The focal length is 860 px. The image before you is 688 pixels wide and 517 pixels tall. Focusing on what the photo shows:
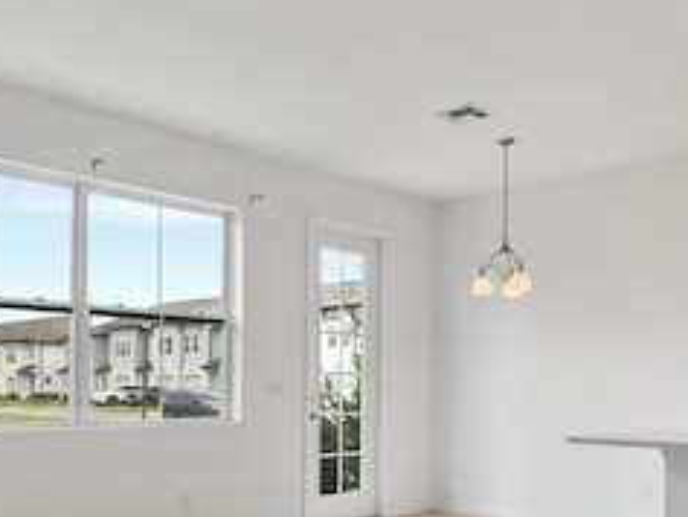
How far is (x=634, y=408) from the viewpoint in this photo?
6.44m

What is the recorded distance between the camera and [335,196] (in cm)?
693

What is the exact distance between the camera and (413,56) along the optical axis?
451cm

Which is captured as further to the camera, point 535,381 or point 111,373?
point 535,381

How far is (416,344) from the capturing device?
24.8 feet

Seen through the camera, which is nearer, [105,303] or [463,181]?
[105,303]

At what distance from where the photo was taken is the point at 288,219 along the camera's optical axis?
6.50 m

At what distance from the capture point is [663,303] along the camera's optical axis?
251 inches

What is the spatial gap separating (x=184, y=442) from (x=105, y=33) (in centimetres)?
266

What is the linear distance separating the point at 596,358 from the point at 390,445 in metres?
1.82

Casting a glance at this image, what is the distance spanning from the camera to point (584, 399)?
21.9 feet

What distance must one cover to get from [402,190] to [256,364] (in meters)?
2.19

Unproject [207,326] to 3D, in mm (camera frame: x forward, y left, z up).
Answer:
(5930, 959, -492)

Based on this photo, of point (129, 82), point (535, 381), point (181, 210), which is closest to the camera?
point (129, 82)

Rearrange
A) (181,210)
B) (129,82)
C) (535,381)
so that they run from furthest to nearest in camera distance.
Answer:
(535,381) → (181,210) → (129,82)

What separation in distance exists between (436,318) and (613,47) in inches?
146

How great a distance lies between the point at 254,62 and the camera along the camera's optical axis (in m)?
4.55

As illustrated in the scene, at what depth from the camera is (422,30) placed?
4.20 meters

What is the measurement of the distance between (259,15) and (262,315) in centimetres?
264

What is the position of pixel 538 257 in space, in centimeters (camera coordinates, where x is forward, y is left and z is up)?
(712, -157, -2)

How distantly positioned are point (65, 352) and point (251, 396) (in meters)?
1.44

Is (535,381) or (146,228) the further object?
(535,381)

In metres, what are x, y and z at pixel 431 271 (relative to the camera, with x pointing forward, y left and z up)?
(7.80, -0.77, -0.15)
